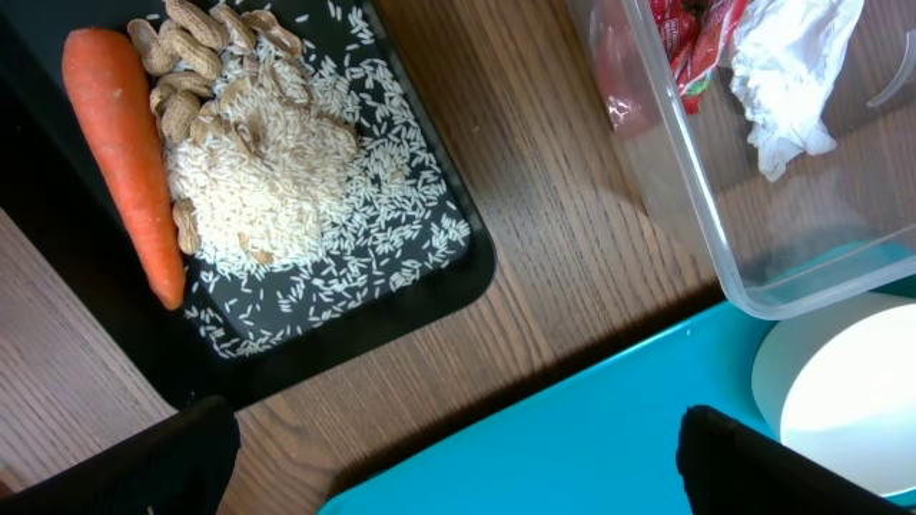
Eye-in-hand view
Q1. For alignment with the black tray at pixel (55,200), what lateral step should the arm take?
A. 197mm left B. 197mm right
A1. A. 197mm left

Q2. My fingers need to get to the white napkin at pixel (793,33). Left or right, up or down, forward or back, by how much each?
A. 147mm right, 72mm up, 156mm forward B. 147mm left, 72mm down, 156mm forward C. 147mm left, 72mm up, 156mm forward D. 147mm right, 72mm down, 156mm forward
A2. A. 147mm right, 72mm up, 156mm forward

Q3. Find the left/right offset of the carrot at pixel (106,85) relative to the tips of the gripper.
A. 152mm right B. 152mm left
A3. B. 152mm left

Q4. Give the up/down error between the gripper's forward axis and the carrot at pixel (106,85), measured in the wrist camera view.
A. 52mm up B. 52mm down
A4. A. 52mm up

